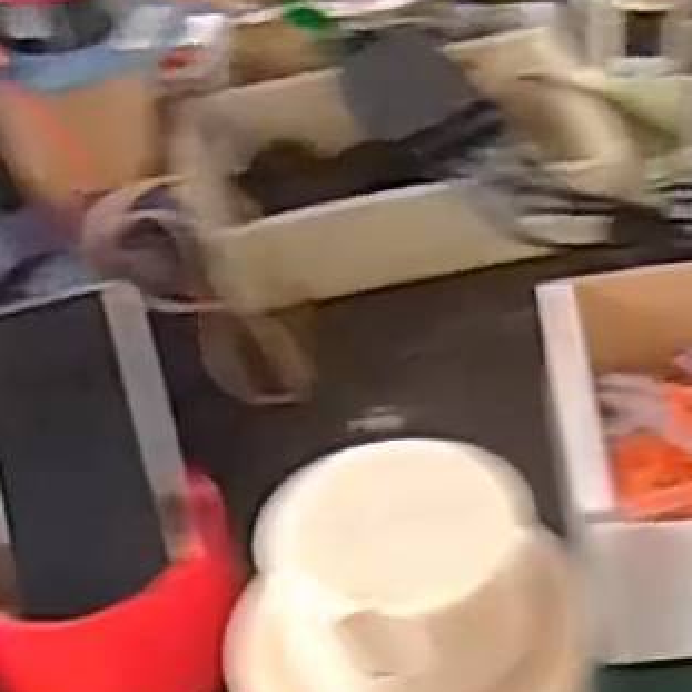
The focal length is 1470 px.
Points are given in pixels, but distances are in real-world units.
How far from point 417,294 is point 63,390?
8.54 inches

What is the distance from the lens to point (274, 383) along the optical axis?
2.489ft

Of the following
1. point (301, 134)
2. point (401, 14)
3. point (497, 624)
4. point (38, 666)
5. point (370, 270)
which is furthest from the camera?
point (401, 14)

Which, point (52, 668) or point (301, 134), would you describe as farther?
point (301, 134)

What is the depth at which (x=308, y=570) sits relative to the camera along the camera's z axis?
1.550ft

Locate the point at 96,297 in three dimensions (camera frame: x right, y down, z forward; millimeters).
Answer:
(-108, -22, 653)

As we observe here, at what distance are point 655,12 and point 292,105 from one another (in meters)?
0.231

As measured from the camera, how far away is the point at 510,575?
0.460 m

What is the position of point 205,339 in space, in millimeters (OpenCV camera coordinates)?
(-68, -3, 728)

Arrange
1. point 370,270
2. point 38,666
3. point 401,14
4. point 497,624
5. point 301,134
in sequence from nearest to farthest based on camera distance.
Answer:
point 497,624 < point 38,666 < point 370,270 < point 301,134 < point 401,14

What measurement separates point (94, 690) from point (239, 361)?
20.1 cm

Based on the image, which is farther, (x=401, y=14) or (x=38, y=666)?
(x=401, y=14)

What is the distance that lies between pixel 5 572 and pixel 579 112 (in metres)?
0.424

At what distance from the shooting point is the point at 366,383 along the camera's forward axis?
0.780 m

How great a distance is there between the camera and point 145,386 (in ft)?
2.116

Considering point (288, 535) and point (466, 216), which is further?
point (466, 216)

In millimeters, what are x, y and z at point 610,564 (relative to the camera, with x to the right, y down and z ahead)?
(103, 84, 567)

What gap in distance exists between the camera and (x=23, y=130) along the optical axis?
87.9 cm

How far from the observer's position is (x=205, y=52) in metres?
0.957

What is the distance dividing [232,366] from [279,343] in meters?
0.028

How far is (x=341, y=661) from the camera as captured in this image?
0.465m

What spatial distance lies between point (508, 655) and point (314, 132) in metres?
0.521

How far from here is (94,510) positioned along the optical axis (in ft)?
2.088
